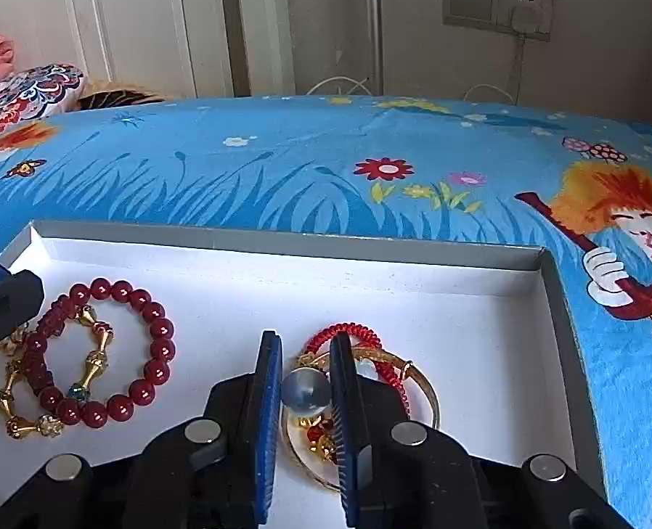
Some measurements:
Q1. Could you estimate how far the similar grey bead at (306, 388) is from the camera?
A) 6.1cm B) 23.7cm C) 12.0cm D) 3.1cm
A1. C

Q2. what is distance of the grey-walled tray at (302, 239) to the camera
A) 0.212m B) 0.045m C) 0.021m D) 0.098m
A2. A

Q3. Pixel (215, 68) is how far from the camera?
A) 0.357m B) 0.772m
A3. B

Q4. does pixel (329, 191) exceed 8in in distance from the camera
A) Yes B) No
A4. A

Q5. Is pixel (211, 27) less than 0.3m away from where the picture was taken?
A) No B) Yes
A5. A

